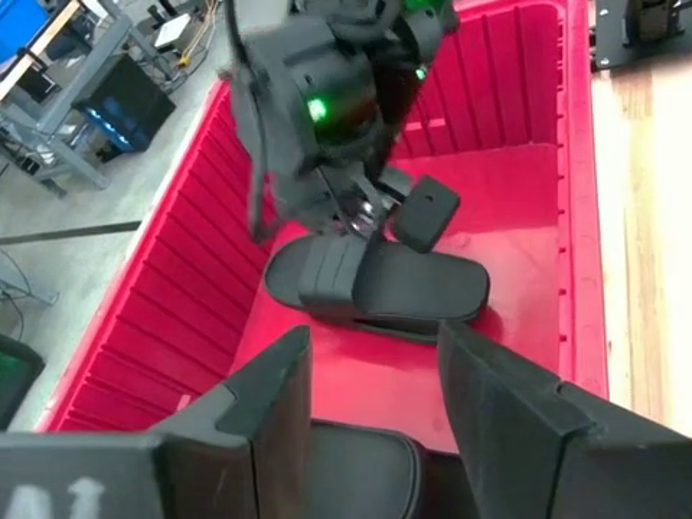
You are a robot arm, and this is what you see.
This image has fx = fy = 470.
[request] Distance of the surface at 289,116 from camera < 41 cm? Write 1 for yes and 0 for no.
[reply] 1
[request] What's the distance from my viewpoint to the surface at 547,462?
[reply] 6.3 cm
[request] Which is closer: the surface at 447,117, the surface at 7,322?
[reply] the surface at 447,117
